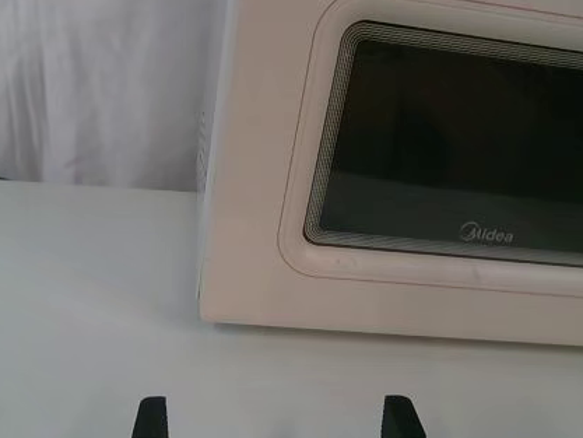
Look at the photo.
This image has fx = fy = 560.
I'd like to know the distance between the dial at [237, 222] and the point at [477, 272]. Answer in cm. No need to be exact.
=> I can't answer that: there isn't a dial in the photo.
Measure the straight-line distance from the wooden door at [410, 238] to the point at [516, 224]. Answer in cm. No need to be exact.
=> I don't see the wooden door anywhere in the frame.
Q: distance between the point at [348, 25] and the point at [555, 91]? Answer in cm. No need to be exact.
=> Roughly 12 centimetres.
